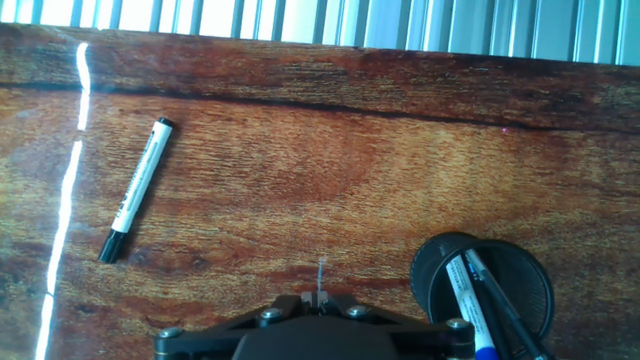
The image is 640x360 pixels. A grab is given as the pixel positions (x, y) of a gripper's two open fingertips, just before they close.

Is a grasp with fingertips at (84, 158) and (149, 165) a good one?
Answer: No

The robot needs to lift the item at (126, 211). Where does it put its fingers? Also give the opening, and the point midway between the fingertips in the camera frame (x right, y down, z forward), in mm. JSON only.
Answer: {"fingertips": [[122, 183], [156, 197]], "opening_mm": 36, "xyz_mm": [-174, 14, 432]}

